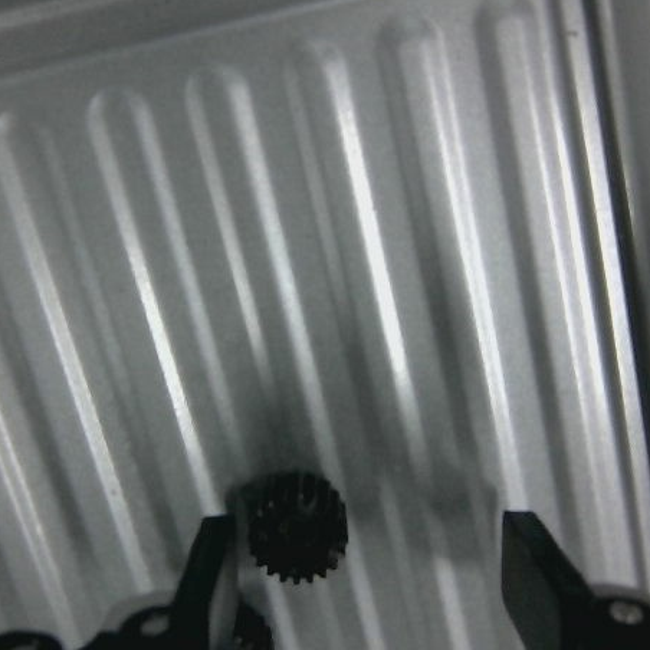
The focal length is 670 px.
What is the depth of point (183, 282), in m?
0.143
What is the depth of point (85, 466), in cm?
15.0
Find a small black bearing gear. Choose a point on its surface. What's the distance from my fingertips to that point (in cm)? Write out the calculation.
Where the fingertips would meet: pixel (367, 545), depth ≈ 16.0 cm
Small black bearing gear: pixel (295, 527), depth ≈ 14.5 cm
Forward = object depth - fingertip depth = 14.5 - 16.0 = -1.5 cm
Right of the fingertips ≈ -1.7 cm
Down from the fingertips ≈ -0.9 cm
Distance = √(forward² + right² + down²) = √((-1.5)² + (-1.7)² + (-0.9)²) = 2.4 cm
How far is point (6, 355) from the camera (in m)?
0.144
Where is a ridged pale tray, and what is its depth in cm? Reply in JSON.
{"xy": [432, 246], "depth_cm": 14.3}
